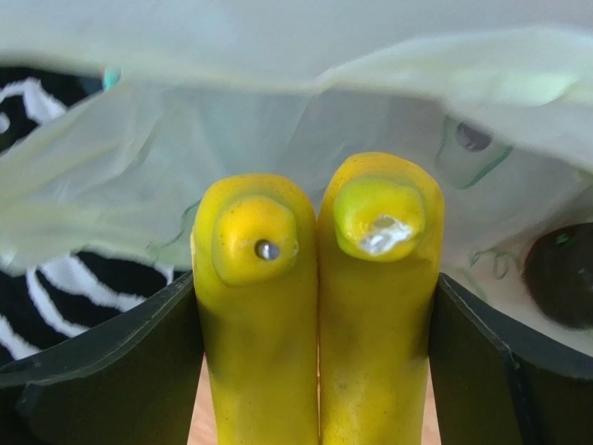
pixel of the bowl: bowl not visible
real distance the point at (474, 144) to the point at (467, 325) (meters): 0.20
